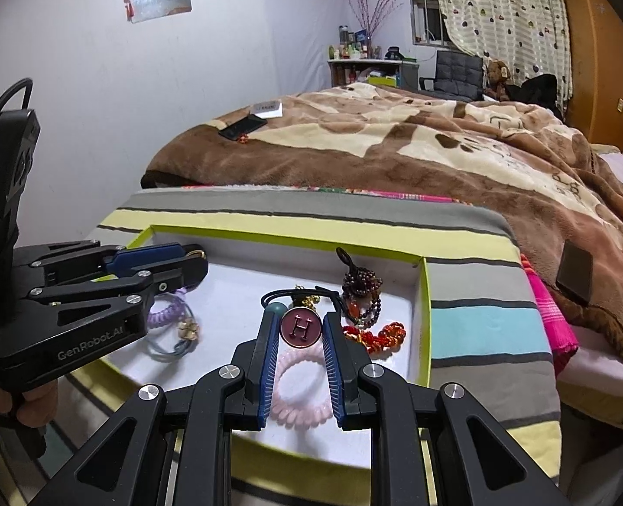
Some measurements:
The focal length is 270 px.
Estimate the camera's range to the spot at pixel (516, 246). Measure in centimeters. 23.7 cm
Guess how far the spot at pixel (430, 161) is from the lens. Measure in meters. 0.542 m
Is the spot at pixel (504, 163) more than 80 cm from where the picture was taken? No
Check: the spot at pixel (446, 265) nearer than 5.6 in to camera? No
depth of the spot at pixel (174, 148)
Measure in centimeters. 69.7 cm
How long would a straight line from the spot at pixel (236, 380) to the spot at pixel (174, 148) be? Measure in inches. 32.4 in
